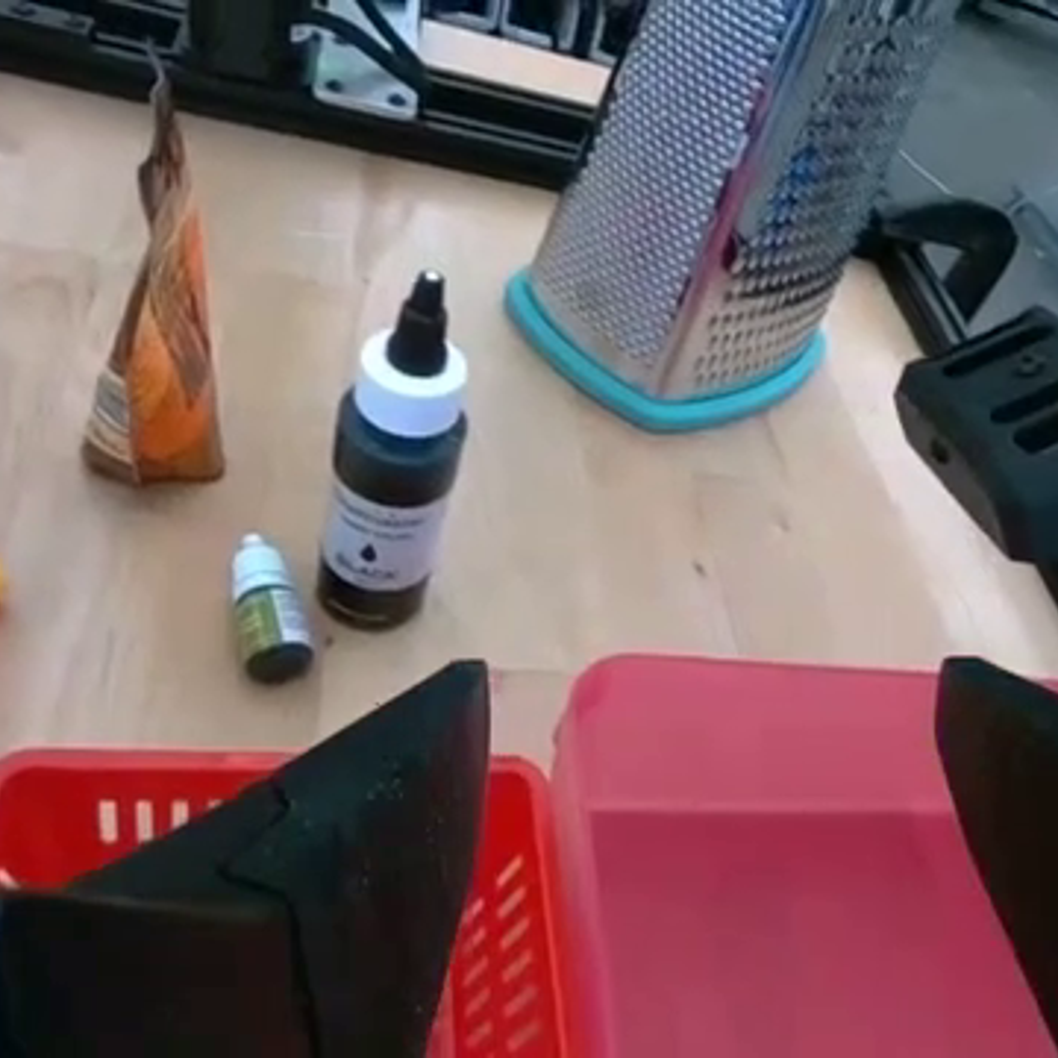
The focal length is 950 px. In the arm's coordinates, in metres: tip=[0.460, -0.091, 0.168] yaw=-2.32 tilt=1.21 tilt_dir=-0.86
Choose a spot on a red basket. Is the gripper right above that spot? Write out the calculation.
Red basket: at (116, 824)
Going straight down, the gripper lands: below the picture
Gap right in the picture ≈ -0.085 m
Gap up in the picture ≈ 0.037 m
Picture right, in the arm's axes = (cos(yaw), sin(yaw)) = (cos(-2.32), sin(-2.32)) = (-0.681, -0.732)
Picture up, in the arm's axes = (-sin(yaw), cos(yaw)) = (0.732, -0.681)
Move = gap right * picture right + gap up * picture up = -0.085 * (-0.681, -0.732) + 0.037 * (0.732, -0.681) = (0.085, 0.037) m
Target = tip + move = (0.460, -0.091) + (0.085, 0.037) = (0.545, -0.054) m
Length of the move = sqrt(0.085^2 + 0.037^2) = 0.093 m
Lined up (within 0.02 m)? 0.093 >= 0.02, so no
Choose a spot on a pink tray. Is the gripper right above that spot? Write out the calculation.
Pink tray: at (792, 853)
Going straight down, the gripper lands: below the picture
Gap right in the picture ≈ 0.092 m
Gap up in the picture ≈ 0.080 m
Picture right, in the arm's axes = (cos(yaw), sin(yaw)) = (cos(-2.32), sin(-2.32)) = (-0.681, -0.732)
Picture up, in the arm's axes = (-sin(yaw), cos(yaw)) = (0.732, -0.681)
Move = gap right * picture right + gap up * picture up = 0.092 * (-0.681, -0.732) + 0.080 * (0.732, -0.681) = (-0.004, -0.122) m
Target = tip + move = (0.460, -0.091) + (-0.004, -0.122) = (0.456, -0.213) m
Length of the move = sqrt((-0.004)^2 + (-0.122)^2) = 0.122 m
Lined up (within 0.02 m)? 0.122 >= 0.02, so no
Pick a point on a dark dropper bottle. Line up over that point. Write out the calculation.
Dark dropper bottle: at (389, 468)
Going straight down, the gripper lands: below the picture
Gap right in the picture ≈ -0.048 m
Gap up in the picture ≈ 0.127 m
Picture right, in the arm's axes = (cos(yaw), sin(yaw)) = (cos(-2.32), sin(-2.32)) = (-0.681, -0.732)
Picture up, in the arm's axes = (-sin(yaw), cos(yaw)) = (0.732, -0.681)
Move = gap right * picture right + gap up * picture up = -0.048 * (-0.681, -0.732) + 0.127 * (0.732, -0.681) = (0.126, -0.051) m
Target = tip + move = (0.460, -0.091) + (0.126, -0.051) = (0.586, -0.142) m
Length of the move = sqrt(0.126^2 + (-0.051)^2) = 0.136 m
Lined up before moving (within 0.02 m)? 0.136 >= 0.02, so no
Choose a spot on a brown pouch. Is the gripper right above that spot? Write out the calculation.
Brown pouch: at (157, 324)
Going straight down, the gripper lands: below the picture
Gap right in the picture ≈ -0.120 m
Gap up in the picture ≈ 0.166 m
Picture right, in the arm's axes = (cos(yaw), sin(yaw)) = (cos(-2.32), sin(-2.32)) = (-0.681, -0.732)
Picture up, in the arm's axes = (-sin(yaw), cos(yaw)) = (0.732, -0.681)
Move = gap right * picture right + gap up * picture up = -0.120 * (-0.681, -0.732) + 0.166 * (0.732, -0.681) = (0.203, -0.025) m
Target = tip + move = (0.460, -0.091) + (0.203, -0.025) = (0.663, -0.116) m
Length of the move = sqrt(0.203^2 + (-0.025)^2) = 0.205 m
Lined up (within 0.02 m)? 0.205 >= 0.02, so no
